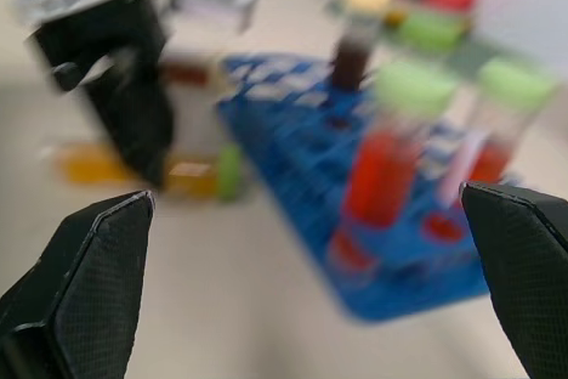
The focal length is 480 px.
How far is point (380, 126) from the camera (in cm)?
20.2
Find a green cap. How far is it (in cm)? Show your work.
Location: (410, 88)
Opposite edges: (375, 78), (450, 97)
Apparent size = sqrt((450 - 375)**2 + (97 - 78)**2) = 77 px
Actual size ~ 3.3 cm
Depth = focal length * actual size / apparent size = 480 * 3.3 / 77 = 20.6 cm
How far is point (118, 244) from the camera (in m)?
0.083
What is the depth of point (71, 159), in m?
0.290
